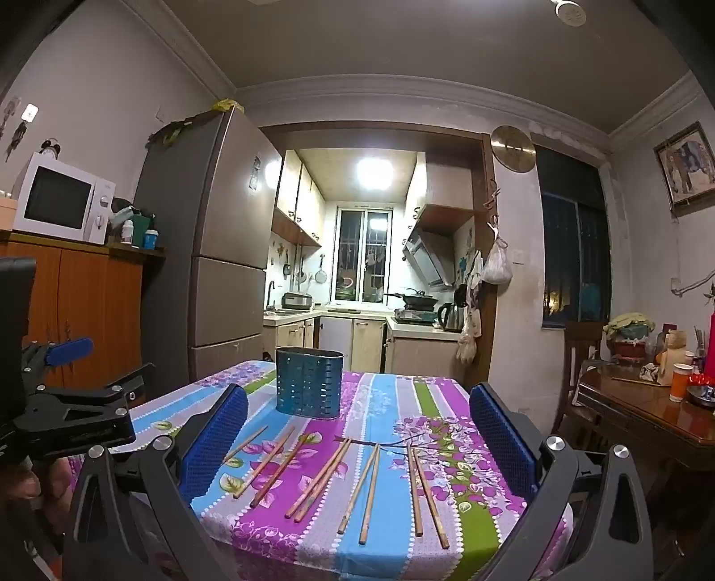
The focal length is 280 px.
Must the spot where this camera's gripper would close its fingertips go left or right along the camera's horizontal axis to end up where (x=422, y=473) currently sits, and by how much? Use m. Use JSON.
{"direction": "right", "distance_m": 0.100}

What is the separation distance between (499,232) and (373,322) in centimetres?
202.6

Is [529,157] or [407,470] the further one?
[529,157]

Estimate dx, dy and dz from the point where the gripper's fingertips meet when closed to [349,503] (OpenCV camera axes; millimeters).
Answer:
(-9, 215, 153)

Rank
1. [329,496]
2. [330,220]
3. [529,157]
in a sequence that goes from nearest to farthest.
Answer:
[329,496]
[529,157]
[330,220]

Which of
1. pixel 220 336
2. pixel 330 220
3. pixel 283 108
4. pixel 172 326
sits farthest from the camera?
pixel 330 220

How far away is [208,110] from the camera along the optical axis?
4.599ft

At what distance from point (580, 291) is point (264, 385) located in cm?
206.5

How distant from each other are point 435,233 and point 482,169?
0.956 meters

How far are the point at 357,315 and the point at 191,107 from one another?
2.745 meters

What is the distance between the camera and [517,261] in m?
1.449

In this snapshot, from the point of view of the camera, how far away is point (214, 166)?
90.6 centimetres

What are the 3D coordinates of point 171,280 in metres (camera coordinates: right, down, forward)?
(-0.755, -0.099, 0.944)

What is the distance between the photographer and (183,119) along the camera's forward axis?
1207 mm

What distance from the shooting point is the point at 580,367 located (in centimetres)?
133.5

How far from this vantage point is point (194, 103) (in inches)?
48.99

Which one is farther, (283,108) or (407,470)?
(283,108)

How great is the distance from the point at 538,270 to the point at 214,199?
5.879ft

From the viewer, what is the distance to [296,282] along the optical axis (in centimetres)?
374.4

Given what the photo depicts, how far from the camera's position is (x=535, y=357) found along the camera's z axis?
56.96 inches

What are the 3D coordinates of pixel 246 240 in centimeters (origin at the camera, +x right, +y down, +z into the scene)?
(-52.4, -30.7, 121.9)

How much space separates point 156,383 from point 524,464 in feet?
4.459

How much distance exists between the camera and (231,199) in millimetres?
1046

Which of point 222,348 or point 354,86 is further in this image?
point 354,86

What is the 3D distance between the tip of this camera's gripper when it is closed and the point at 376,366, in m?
3.219

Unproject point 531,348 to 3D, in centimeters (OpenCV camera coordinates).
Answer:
(109.2, 27.5, 144.8)

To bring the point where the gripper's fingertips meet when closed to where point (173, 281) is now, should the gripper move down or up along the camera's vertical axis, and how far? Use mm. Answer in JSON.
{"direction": "up", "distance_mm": 131}
